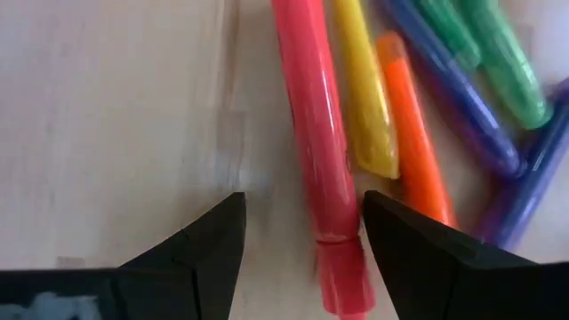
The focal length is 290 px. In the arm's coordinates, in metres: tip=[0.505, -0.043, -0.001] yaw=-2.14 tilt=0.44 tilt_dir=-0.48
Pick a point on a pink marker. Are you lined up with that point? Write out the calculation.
Pink marker: at (321, 169)
Going straight down, the gripper lands at: (310, 206)
Error right in the image: about 0.003 m
Error up in the image: about 0.014 m
Image right, in the arm's axes = (cos(yaw), sin(yaw)) = (cos(-2.14), sin(-2.14)) = (-0.539, -0.842)
Image up, in the arm's axes = (-sin(yaw), cos(yaw)) = (0.842, -0.539)
Move = error right * image right + error up * image up = 0.003 * (-0.539, -0.842) + 0.014 * (0.842, -0.539) = (0.010, -0.010) m
Target = tip + move = (0.505, -0.043) + (0.010, -0.010) = (0.515, -0.053) m
Distance to move = sqrt(0.010^2 + (-0.010)^2) = 0.014 m
Lined up (within 0.02 m)? 0.014 < 0.02, so yes
